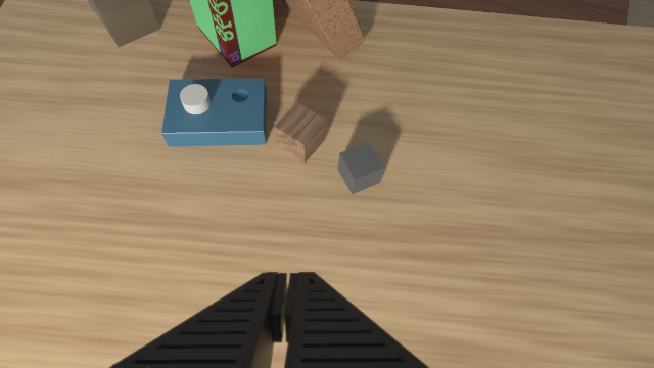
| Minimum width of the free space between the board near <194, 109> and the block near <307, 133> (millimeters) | 8 millimeters |
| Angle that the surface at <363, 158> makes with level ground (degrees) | 0 degrees |
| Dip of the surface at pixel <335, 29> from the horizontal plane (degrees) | 90 degrees |
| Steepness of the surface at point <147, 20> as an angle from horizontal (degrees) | 90 degrees |
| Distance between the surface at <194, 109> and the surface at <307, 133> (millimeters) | 78 millimeters |
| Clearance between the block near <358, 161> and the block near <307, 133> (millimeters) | 21 millimeters |
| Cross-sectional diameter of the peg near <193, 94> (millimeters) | 18 millimeters |
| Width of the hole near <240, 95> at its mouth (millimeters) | 12 millimeters |
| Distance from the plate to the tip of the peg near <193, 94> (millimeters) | 10 millimeters |
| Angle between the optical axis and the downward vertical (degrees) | 27 degrees |
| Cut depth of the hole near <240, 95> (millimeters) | 4 millimeters |
